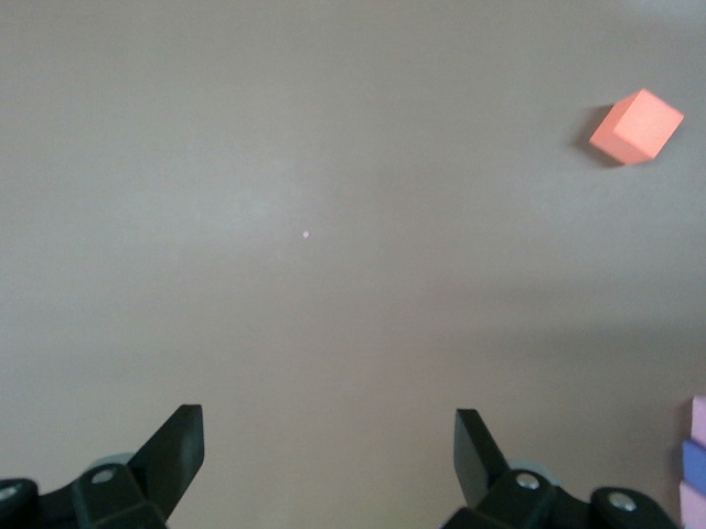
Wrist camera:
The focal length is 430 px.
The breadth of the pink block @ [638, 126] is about 7.8 cm.
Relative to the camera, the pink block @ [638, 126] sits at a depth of 52.2 cm.
